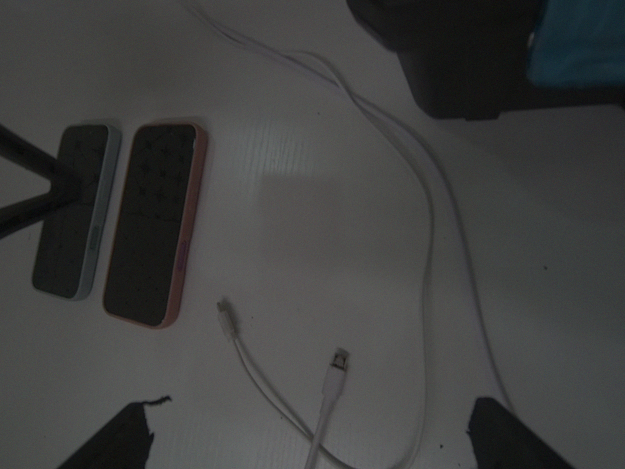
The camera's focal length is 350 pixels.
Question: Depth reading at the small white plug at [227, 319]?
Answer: 24.0 centimetres.

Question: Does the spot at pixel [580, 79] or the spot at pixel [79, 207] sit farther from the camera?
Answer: The spot at pixel [79, 207].

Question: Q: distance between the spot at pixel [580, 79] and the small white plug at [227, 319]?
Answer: 22.0 centimetres.

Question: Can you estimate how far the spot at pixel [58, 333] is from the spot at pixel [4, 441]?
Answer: 10.6 centimetres.

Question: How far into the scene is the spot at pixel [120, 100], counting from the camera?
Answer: 32.9 centimetres.

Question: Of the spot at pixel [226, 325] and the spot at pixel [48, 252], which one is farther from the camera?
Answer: The spot at pixel [48, 252].

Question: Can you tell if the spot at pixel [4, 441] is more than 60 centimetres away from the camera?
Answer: No.

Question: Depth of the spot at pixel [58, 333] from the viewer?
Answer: 31.0 centimetres.

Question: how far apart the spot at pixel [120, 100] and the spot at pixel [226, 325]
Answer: 23.8 centimetres.

